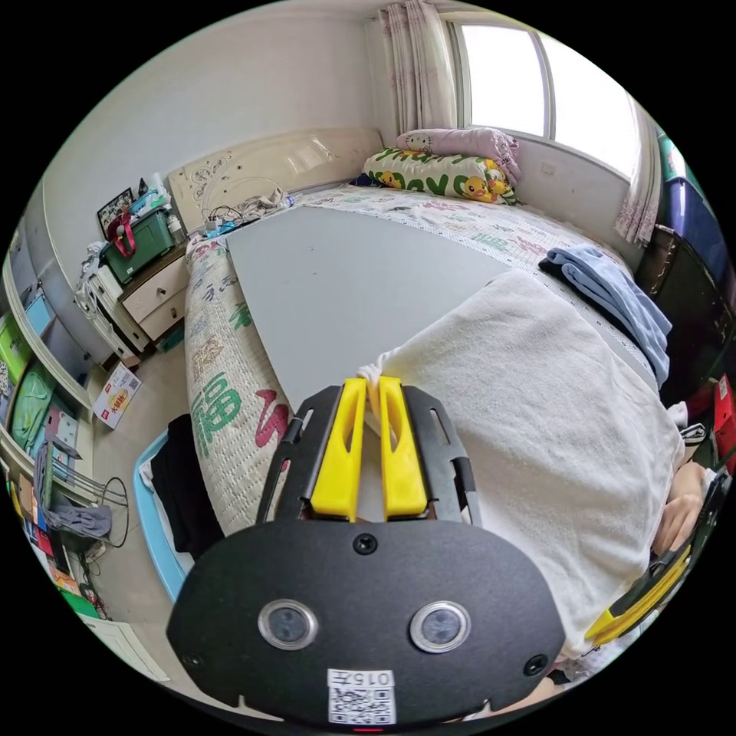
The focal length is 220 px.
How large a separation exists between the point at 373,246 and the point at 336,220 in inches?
16.56

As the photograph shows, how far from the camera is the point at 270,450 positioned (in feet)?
0.80

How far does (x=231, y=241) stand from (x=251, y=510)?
4.280 feet

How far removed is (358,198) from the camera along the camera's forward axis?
1.21 metres

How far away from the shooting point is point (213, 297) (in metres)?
0.54

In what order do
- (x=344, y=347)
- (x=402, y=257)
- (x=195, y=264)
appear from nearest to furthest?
1. (x=344, y=347)
2. (x=402, y=257)
3. (x=195, y=264)

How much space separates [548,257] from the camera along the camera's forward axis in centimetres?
45.0

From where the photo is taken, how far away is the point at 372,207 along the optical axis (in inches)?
37.85

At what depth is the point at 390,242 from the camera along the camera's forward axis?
0.55 m

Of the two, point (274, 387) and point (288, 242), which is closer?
point (274, 387)

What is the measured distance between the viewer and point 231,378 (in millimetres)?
325

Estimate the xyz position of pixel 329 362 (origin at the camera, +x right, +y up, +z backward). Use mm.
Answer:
(-59, 19, -296)

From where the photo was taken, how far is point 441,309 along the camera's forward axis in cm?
34.4

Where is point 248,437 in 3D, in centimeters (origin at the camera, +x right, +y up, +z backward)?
(-16.5, -8.2, -25.5)

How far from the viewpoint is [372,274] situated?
428 millimetres

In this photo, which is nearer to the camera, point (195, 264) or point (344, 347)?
point (344, 347)

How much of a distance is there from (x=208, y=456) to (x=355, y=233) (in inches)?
28.73

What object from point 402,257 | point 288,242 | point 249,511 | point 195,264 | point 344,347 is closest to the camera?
point 249,511

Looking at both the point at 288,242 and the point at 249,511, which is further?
the point at 288,242

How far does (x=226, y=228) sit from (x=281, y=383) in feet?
5.60

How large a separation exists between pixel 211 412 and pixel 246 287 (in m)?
0.36

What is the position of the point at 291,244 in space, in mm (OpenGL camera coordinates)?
(-279, 461, -641)

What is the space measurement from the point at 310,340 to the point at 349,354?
7.3cm
